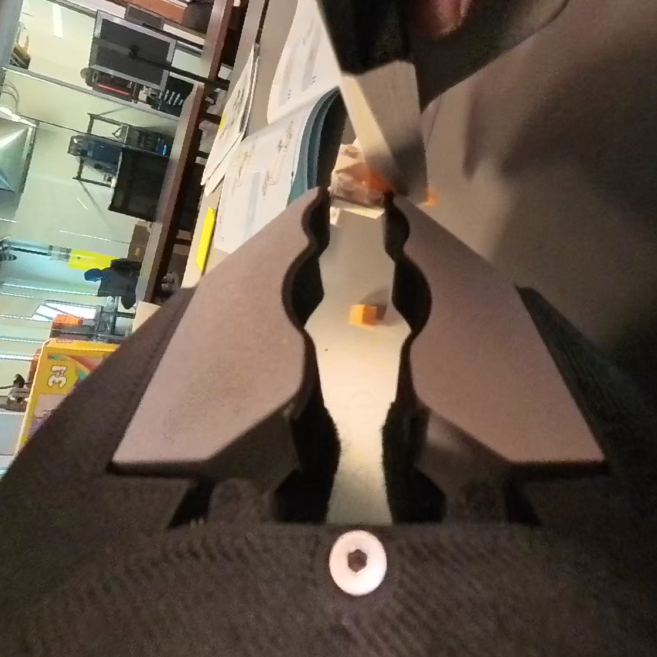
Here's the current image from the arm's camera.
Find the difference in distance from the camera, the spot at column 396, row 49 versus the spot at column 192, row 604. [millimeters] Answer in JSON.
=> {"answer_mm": 31}
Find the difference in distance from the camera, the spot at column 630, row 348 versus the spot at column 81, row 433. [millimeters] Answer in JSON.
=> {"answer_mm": 26}
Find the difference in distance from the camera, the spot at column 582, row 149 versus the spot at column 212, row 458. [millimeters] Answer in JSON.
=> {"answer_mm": 42}
